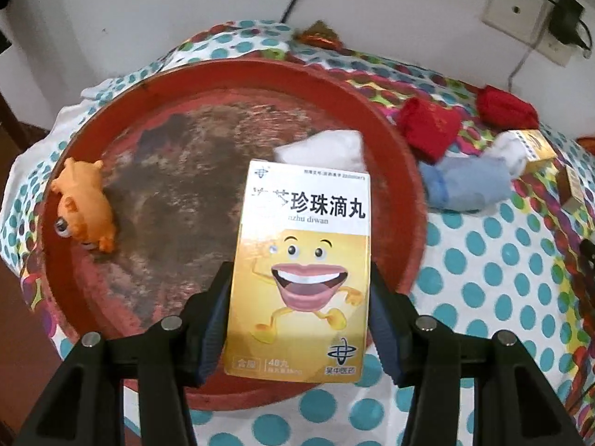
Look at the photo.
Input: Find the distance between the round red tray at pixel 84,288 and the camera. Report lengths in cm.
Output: 17.0 cm.
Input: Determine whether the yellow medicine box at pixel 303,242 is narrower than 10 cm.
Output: Yep.
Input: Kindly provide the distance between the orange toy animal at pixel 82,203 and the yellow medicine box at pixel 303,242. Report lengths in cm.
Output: 16.9 cm.
